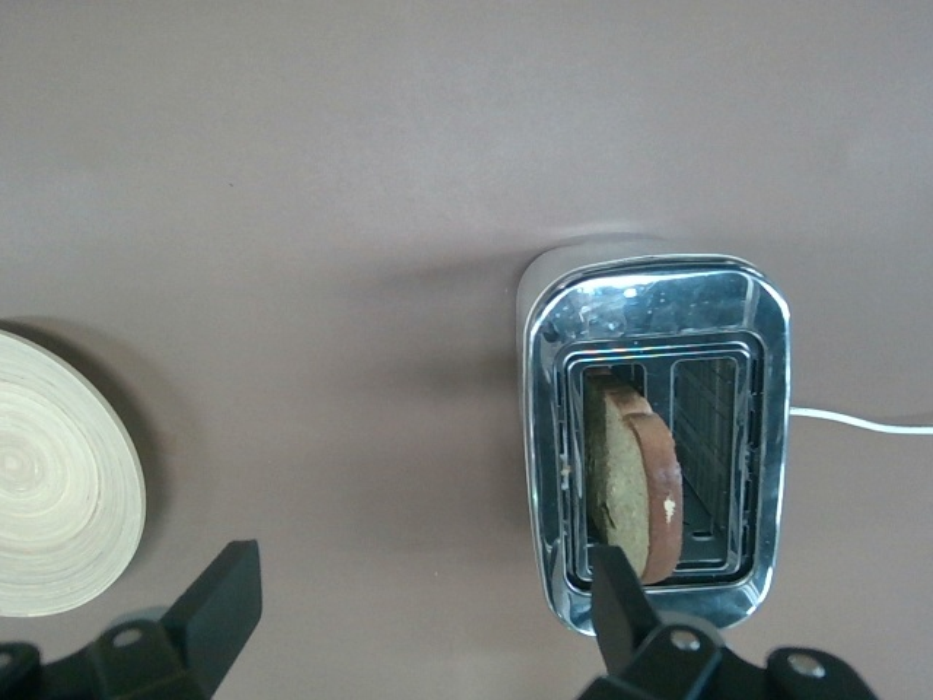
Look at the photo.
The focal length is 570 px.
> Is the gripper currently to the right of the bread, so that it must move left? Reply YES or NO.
NO
